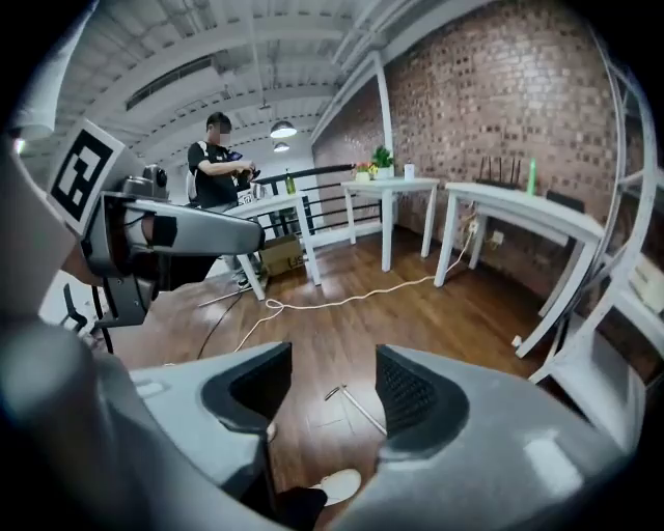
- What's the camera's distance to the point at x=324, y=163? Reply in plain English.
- In this image, the depth of the point at x=324, y=163 is roughly 14.8 ft.
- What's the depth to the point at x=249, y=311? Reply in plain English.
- The z-distance from the camera to the point at x=249, y=311 is 3.7 ft.
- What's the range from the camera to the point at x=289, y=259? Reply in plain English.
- The picture puts the point at x=289, y=259 at a depth of 5.0 ft.
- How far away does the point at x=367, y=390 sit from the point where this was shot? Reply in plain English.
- The point at x=367, y=390 has a depth from the camera of 1.9 ft.
